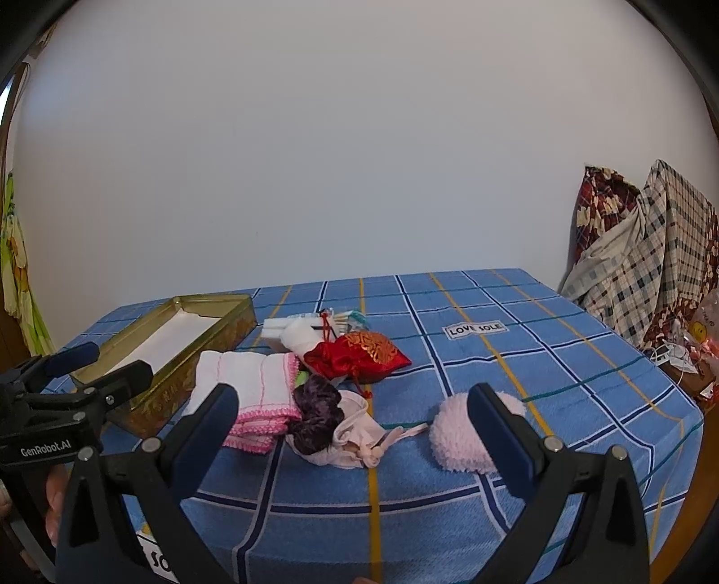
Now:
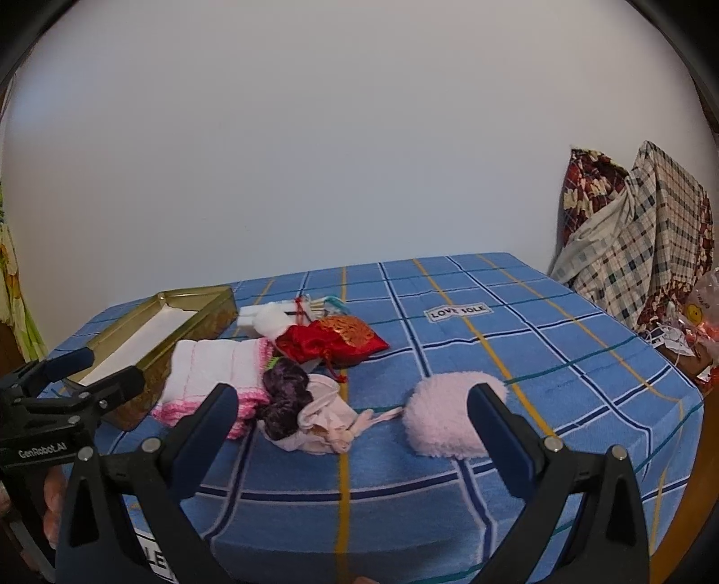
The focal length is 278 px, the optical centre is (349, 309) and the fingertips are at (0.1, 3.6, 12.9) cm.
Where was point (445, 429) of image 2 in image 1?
[470, 447]
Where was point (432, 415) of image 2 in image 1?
[458, 433]
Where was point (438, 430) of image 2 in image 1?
[464, 447]
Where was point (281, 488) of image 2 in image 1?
[311, 501]
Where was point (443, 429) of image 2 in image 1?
[468, 446]
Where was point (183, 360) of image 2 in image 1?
[208, 372]
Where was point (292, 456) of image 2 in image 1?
[322, 471]
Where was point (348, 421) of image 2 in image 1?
[377, 437]
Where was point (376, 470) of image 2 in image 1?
[403, 483]
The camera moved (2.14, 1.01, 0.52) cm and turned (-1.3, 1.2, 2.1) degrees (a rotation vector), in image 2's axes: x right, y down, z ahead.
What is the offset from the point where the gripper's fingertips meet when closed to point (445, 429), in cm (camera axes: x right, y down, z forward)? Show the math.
Match in image 1: (470, 447)
Lens distortion: too large to triangulate
Depth ~ 15.8 cm
Right of the camera ~ 6.1 cm
Down from the camera ~ 7.7 cm
Offset = (right, down, depth) - fingertips = (6.1, 7.7, 15.8) - (0.1, 3.6, 12.9) = (6.0, 4.1, 2.9) cm
Between the fingers? no
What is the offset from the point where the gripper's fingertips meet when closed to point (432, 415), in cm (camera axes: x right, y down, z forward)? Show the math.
Match in image 1: (458, 433)
Lens distortion: too large to triangulate
Depth ~ 16.9 cm
Right of the camera ~ 5.5 cm
Down from the camera ~ 7.0 cm
Offset = (right, down, depth) - fingertips = (5.5, 7.0, 16.9) - (0.1, 3.6, 12.9) = (5.4, 3.4, 4.0) cm
Between the fingers? no
